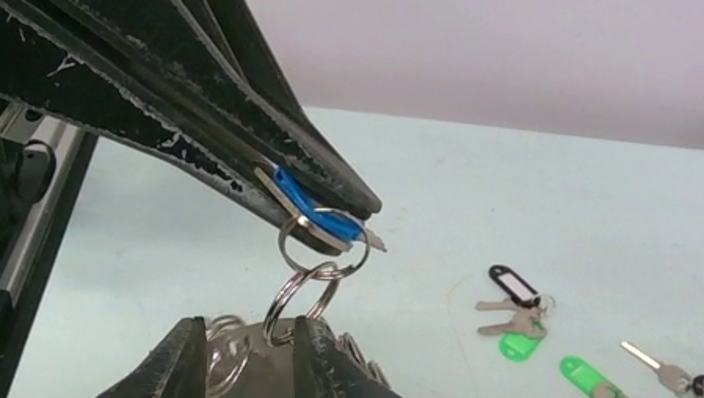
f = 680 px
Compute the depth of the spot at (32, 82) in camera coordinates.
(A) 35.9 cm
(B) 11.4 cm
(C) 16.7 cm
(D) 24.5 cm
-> B
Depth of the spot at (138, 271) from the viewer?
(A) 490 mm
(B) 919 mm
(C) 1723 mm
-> A
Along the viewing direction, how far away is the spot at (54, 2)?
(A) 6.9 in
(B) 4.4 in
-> B
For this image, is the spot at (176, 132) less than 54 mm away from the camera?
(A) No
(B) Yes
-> A
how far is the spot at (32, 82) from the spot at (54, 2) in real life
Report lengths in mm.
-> 15 mm
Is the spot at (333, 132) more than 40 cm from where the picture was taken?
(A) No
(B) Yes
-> B
